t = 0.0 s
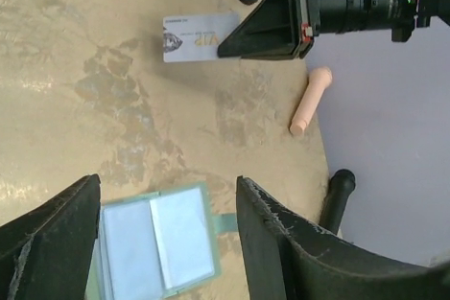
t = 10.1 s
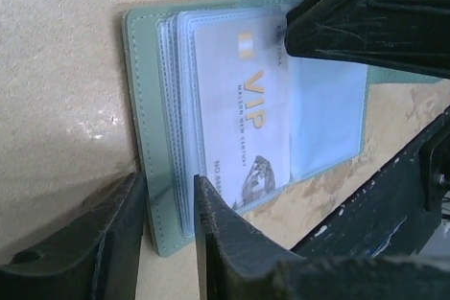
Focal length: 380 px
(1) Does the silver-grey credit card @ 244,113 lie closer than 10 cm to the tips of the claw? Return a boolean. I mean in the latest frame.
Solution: True
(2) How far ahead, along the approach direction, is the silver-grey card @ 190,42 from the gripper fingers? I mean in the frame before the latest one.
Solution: About 25.9 cm
